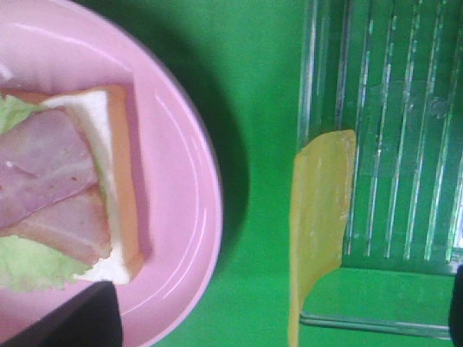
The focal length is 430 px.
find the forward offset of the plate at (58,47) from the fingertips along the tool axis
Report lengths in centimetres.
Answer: ~14.5 cm.
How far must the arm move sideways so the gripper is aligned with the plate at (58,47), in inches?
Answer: 4.5 in to the left.
